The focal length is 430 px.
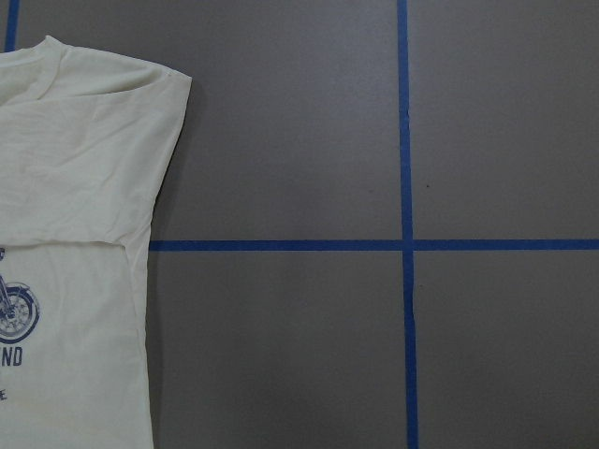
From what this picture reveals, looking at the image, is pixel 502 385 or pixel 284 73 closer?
pixel 502 385

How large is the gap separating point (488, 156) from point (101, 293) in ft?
1.273

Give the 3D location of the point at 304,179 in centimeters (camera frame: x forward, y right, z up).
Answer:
(41.6, 0.4, 4.2)

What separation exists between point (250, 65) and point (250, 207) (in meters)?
0.144

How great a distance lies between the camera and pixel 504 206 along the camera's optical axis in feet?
1.350

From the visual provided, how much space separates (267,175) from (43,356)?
0.262 m

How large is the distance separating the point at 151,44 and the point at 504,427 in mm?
495

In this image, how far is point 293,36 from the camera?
0.438m

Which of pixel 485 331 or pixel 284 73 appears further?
pixel 284 73

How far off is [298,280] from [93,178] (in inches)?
8.67

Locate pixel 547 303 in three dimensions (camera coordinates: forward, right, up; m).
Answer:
(0.398, 0.227, -0.074)

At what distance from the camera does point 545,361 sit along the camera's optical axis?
39.1cm

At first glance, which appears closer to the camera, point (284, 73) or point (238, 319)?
point (238, 319)

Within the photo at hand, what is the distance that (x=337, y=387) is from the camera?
0.388 meters

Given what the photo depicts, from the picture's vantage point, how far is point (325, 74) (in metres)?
0.432

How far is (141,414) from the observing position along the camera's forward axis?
1.262ft

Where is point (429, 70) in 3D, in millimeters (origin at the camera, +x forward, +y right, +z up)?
(432, 128, 152)

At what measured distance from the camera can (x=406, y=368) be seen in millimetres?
390

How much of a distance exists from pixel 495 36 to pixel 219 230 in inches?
13.30

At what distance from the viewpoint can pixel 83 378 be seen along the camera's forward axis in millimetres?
388

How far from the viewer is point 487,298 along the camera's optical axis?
15.71 inches
